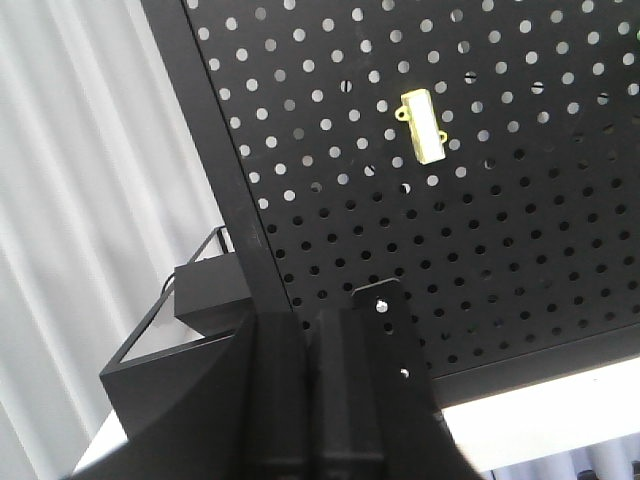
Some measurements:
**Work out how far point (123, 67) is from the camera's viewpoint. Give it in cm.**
About 97.5 centimetres.

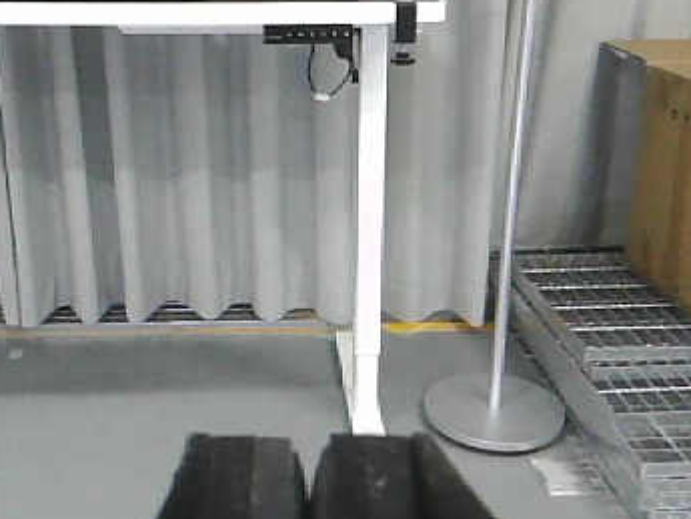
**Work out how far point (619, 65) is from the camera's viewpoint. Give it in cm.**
About 230.9 centimetres.

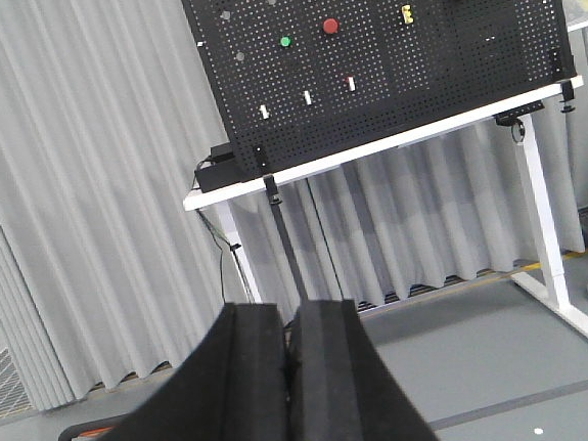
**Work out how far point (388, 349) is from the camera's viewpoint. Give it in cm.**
About 196.4 centimetres.

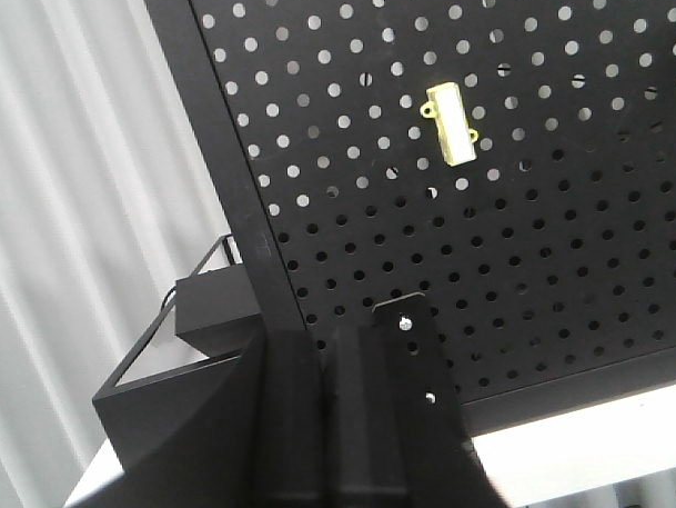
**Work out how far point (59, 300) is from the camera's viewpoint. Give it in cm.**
About 104.9 centimetres.

